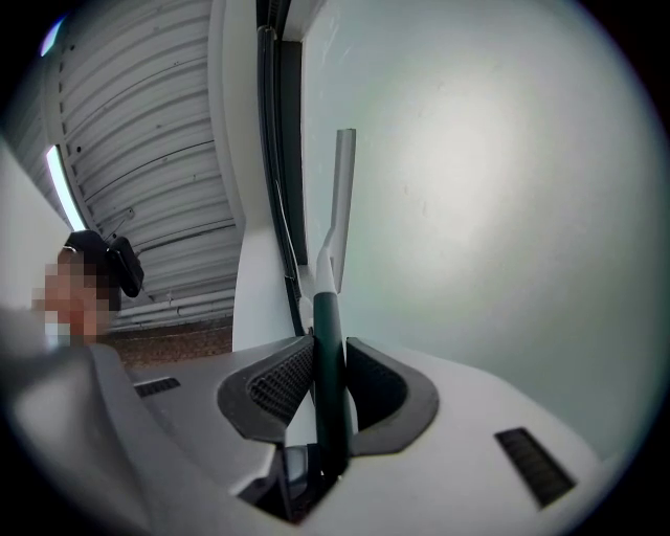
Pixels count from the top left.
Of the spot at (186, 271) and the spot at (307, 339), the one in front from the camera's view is the spot at (307, 339).
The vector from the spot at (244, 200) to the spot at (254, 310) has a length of 88.2 centimetres.
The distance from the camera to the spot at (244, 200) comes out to 106.3 centimetres.
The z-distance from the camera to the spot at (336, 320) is 10.8 centimetres.
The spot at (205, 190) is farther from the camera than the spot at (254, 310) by 48.0 centimetres.
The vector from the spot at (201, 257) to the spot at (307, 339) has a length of 200.1 centimetres.
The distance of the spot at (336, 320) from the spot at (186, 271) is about 223.4 centimetres.
